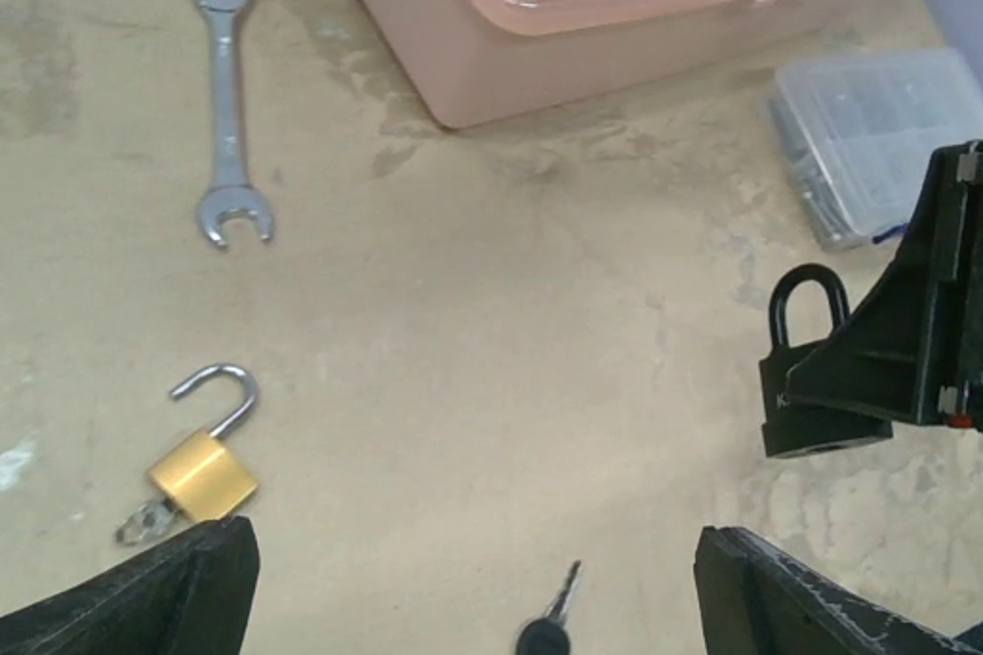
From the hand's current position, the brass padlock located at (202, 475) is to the left.
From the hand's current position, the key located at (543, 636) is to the right.
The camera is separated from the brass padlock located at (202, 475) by 35.3 centimetres.
